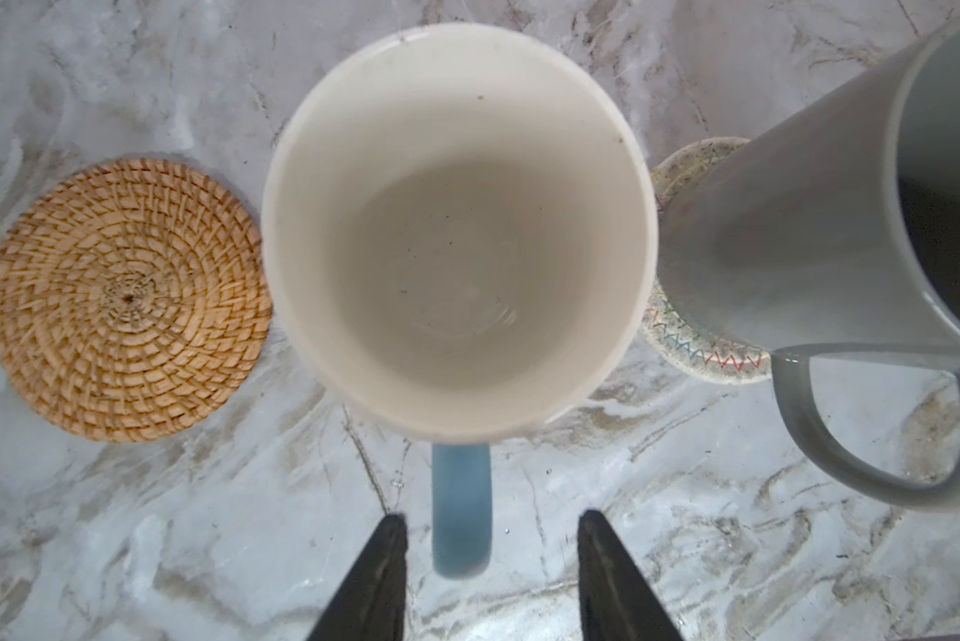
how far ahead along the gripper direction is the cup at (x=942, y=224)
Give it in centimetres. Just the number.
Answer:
8
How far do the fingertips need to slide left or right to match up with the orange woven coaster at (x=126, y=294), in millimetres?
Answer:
146 left
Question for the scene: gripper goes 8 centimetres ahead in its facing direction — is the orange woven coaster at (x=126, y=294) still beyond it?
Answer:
Yes.
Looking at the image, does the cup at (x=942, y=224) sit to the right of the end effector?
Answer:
Yes.
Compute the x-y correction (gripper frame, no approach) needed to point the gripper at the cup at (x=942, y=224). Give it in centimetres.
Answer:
15 right / 3 up
